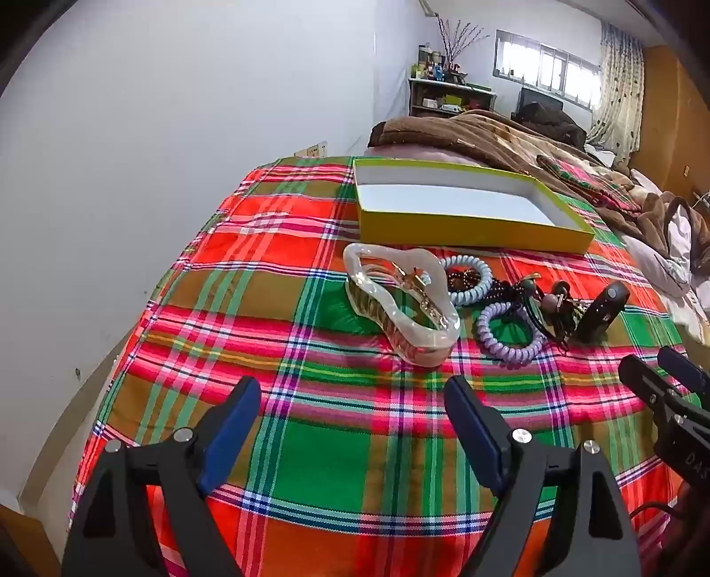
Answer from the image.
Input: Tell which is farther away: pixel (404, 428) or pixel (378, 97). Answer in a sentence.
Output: The more distant is pixel (378, 97).
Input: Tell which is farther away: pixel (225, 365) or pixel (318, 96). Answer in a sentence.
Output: The more distant is pixel (318, 96).
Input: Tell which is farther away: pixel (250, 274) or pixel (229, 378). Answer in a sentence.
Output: The more distant is pixel (250, 274).
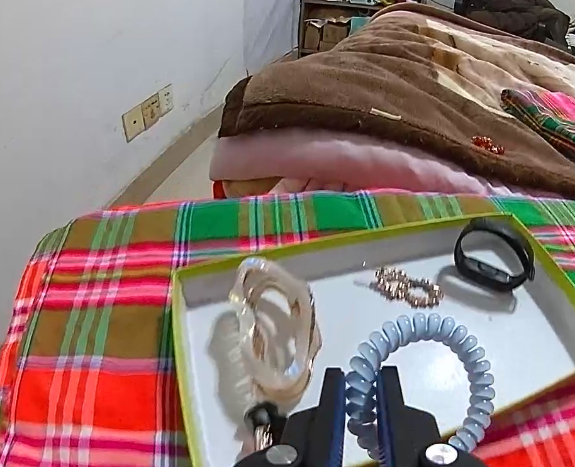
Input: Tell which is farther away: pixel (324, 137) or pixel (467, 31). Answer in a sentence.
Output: The more distant is pixel (467, 31).
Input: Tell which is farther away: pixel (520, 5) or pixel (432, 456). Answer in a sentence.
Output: The more distant is pixel (520, 5).
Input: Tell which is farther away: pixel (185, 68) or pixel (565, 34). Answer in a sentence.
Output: The more distant is pixel (565, 34).
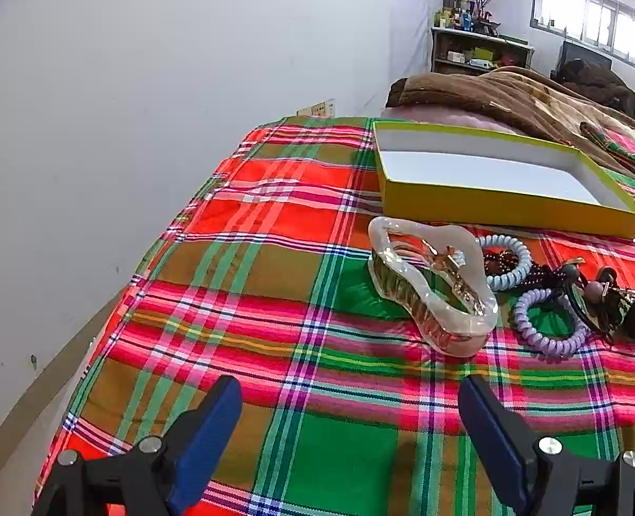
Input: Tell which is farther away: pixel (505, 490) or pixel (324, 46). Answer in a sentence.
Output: The more distant is pixel (324, 46).
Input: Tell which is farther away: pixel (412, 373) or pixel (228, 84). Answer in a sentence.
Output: The more distant is pixel (228, 84).
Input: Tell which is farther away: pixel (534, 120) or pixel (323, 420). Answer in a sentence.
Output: The more distant is pixel (534, 120).
